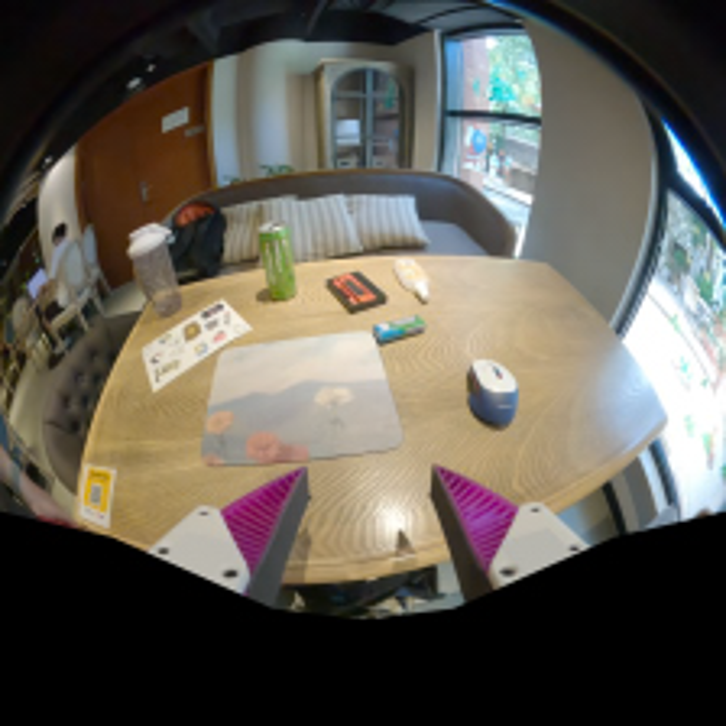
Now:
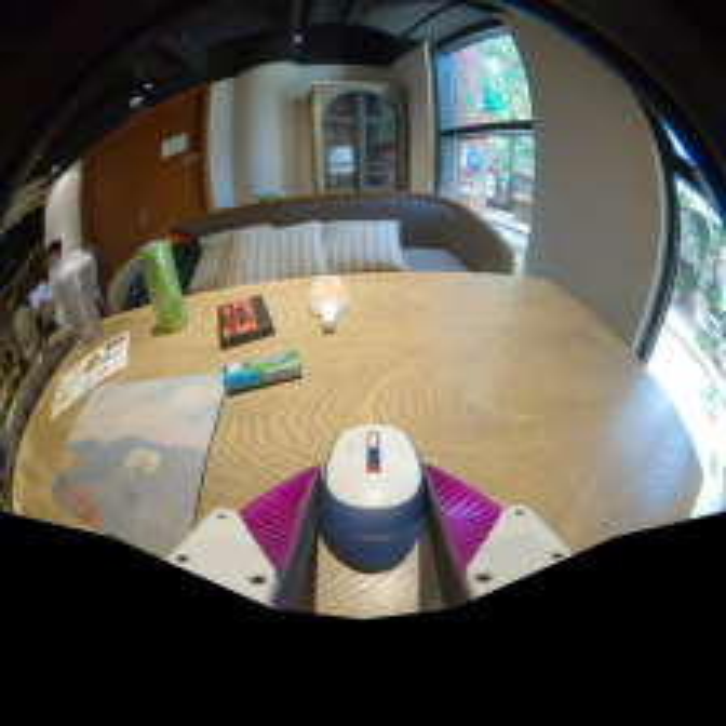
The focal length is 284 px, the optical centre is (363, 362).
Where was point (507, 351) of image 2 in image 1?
[530, 319]
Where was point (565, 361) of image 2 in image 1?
[563, 327]
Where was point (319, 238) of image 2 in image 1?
[346, 210]
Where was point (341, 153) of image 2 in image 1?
[349, 126]
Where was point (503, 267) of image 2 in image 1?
[509, 244]
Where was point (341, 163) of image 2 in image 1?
[349, 135]
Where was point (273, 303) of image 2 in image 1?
[367, 278]
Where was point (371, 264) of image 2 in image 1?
[397, 236]
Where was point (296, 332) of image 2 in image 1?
[401, 301]
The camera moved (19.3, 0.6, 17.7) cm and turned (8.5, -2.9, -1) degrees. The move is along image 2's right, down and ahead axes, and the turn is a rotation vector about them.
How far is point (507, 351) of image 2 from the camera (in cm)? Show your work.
Match in image 1: (530, 319)
Lens distortion: too large to triangulate
Depth ≈ 32.6 cm
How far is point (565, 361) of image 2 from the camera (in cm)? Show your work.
Match in image 1: (563, 327)
Lens distortion: too large to triangulate
Depth ≈ 30.6 cm
